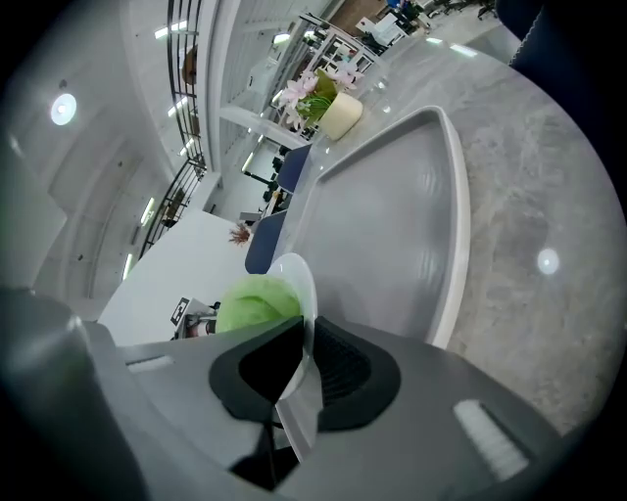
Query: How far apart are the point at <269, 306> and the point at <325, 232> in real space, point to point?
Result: around 6.1 in
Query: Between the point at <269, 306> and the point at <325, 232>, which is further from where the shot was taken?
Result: the point at <325, 232>
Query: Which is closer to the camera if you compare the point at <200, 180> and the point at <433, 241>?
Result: the point at <433, 241>
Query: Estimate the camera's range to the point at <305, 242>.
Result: around 11.6 in
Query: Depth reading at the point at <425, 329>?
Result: around 2.9 in
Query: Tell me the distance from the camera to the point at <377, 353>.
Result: around 2.2 in
